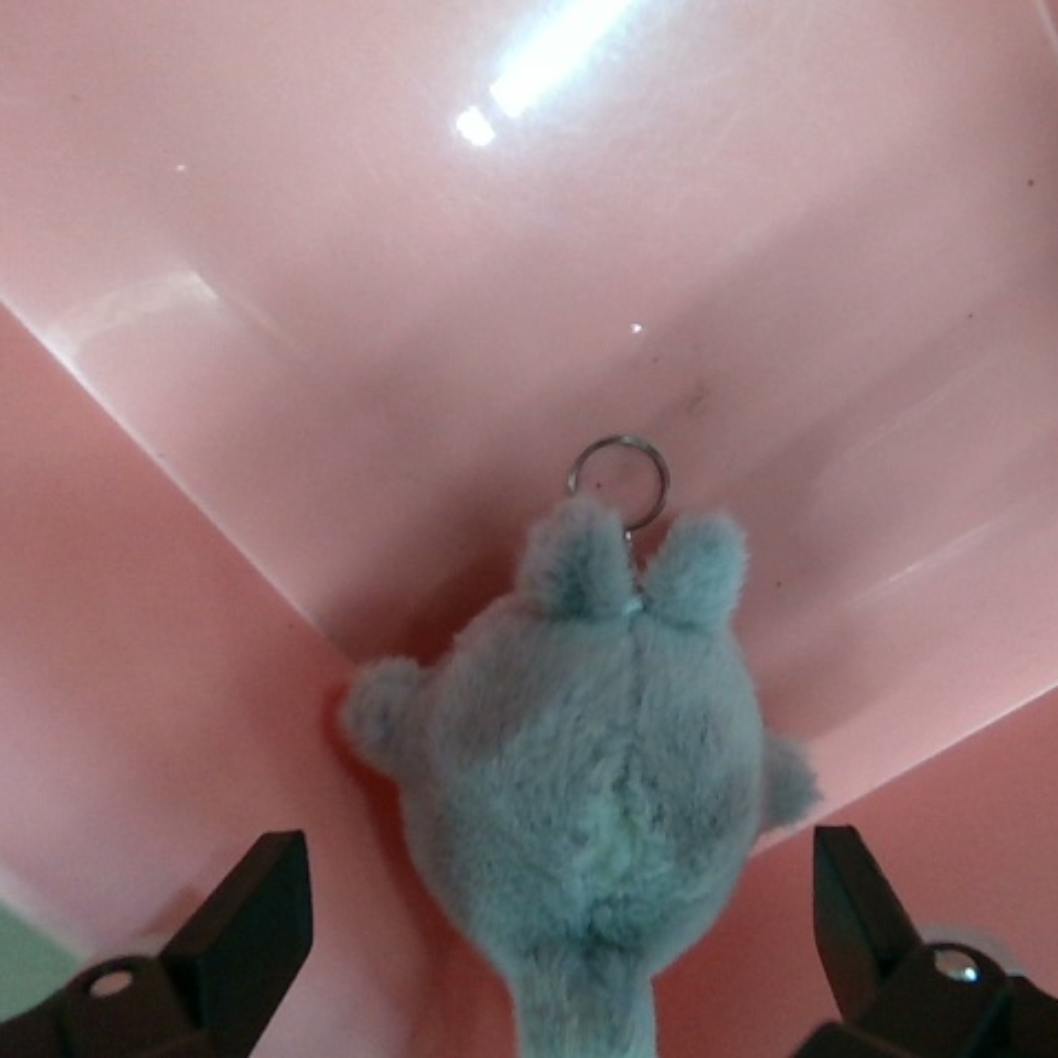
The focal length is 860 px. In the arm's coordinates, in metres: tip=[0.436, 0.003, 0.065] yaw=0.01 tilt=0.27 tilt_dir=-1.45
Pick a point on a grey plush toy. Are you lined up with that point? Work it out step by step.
Grey plush toy: pixel (585, 761)
Where the gripper would land: (561, 839)
Gap right in the image ≈ 0.005 m
Gap up in the image ≈ 0.013 m
Image right, in the arm's axes = (cos(yaw), sin(yaw)) = (cos(0.01), sin(0.01)) = (1.000, 0.010)
Image up, in the arm's axes = (-sin(yaw), cos(yaw)) = (-0.010, 1.000)
Move = gap right × image right + gap up × image up = 0.005 × (1.000, 0.010) + 0.013 × (-0.010, 1.000) = (0.005, 0.013) m
Target = tip + move = (0.436, 0.003) + (0.005, 0.013) = (0.441, 0.016) m
Length of the move = √(0.005² + 0.013²) = 0.014 m
Lined up (within 0.02 m)? 0.014 < 0.02, so yes
